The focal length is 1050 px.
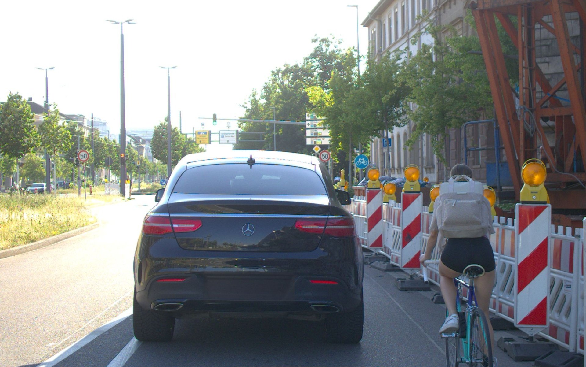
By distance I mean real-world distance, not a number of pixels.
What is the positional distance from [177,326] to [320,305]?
5.55 feet

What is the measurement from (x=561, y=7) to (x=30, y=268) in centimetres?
901

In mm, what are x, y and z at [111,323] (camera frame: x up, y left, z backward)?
(-1433, 1814, -10551)

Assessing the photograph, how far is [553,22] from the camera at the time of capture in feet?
53.9

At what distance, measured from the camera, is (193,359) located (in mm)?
8600

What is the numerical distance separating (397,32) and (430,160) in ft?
44.0

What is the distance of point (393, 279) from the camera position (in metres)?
15.4

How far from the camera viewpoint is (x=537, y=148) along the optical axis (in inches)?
586

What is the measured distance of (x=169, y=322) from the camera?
8929mm

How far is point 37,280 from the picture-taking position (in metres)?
14.8

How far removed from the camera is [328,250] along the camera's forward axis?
834 centimetres

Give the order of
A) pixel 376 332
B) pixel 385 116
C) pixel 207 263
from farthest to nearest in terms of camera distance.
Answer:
1. pixel 385 116
2. pixel 376 332
3. pixel 207 263

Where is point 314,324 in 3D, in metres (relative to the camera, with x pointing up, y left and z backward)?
(-1.27, -0.21, -9.20)

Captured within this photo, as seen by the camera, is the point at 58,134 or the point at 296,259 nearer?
the point at 296,259

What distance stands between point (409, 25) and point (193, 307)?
5387 cm

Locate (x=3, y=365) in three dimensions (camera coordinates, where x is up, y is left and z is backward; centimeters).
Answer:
(-147, 230, -836)

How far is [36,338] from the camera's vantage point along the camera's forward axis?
961 cm

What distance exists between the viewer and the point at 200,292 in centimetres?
826

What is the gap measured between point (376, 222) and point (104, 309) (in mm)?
7219

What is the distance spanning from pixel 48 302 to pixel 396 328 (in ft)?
14.2

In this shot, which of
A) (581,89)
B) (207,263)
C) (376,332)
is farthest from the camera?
(581,89)

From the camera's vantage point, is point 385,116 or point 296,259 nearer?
point 296,259
